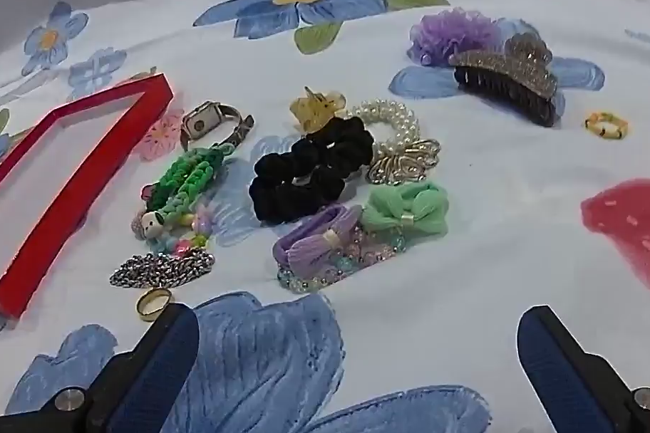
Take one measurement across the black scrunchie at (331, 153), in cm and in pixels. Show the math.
Actual size ≈ 8.5 cm
Edge pixels: (253, 204), (372, 139)
Size in pixels = √((372 - 253)² + (204 - 139)²) = 136 px
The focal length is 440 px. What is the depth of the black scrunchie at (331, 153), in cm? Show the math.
Distance = focal length · actual size / size in pixels = 440 · 8.5 / 136 = 27.5 cm
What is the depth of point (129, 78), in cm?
48.6
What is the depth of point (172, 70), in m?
0.464
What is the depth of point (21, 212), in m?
0.347
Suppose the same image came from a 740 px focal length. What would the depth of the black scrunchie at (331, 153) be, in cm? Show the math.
Distance = focal length · actual size / size in pixels = 740 · 8.5 / 136 = 46.2 cm
